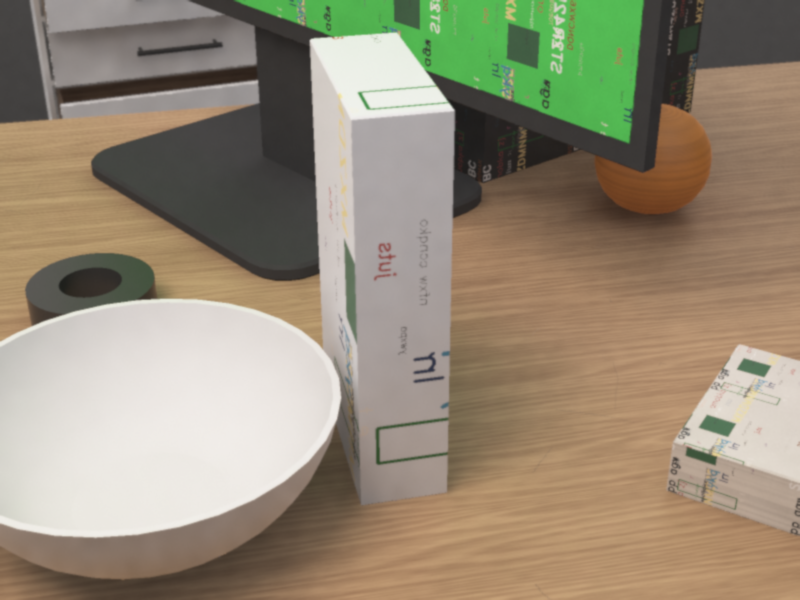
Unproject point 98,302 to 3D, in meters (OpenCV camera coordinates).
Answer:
(-0.151, 0.001, 0.595)

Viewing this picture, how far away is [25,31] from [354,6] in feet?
10.474

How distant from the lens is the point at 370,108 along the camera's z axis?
0.410 metres

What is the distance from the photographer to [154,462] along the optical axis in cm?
50.7

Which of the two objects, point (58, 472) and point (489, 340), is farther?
point (489, 340)

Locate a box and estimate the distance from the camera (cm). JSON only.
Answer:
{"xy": [385, 258], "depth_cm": 43.3}

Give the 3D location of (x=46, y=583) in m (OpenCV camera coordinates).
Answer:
(-0.134, 0.107, 0.450)

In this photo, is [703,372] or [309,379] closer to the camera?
[309,379]

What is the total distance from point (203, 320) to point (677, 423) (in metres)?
0.217

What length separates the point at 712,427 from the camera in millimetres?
490

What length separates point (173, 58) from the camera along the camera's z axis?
240.8cm

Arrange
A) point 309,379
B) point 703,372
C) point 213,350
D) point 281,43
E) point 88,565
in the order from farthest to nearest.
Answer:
point 281,43
point 703,372
point 213,350
point 309,379
point 88,565

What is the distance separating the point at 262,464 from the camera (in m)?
0.498

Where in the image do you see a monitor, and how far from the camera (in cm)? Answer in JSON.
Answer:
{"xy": [470, 55], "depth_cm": 58.4}

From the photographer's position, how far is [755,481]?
1.541ft

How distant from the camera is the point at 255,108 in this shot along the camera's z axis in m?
0.852

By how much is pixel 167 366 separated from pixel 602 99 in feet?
0.745

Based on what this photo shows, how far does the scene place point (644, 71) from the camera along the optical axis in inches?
19.99

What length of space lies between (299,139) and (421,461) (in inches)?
12.31
